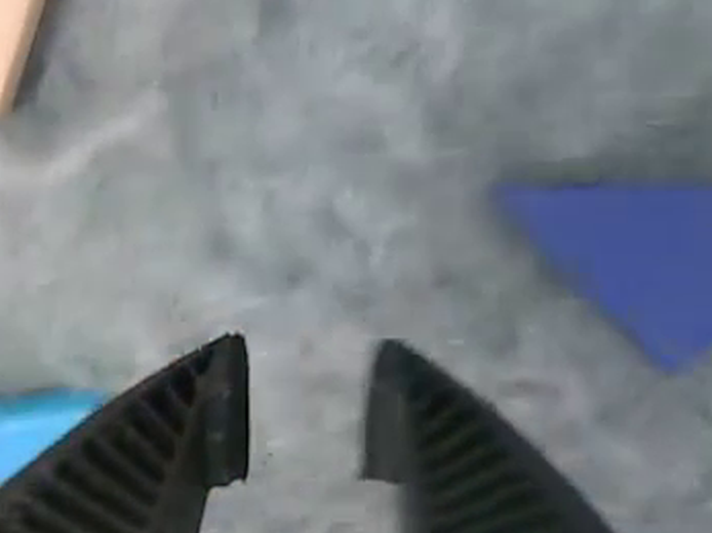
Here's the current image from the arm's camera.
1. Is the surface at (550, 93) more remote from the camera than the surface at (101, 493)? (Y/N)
Y
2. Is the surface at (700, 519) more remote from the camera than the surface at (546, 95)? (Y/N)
Y
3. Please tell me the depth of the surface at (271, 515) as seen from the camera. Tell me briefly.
From where the picture was taken, the surface at (271, 515) is about 0.190 metres away.
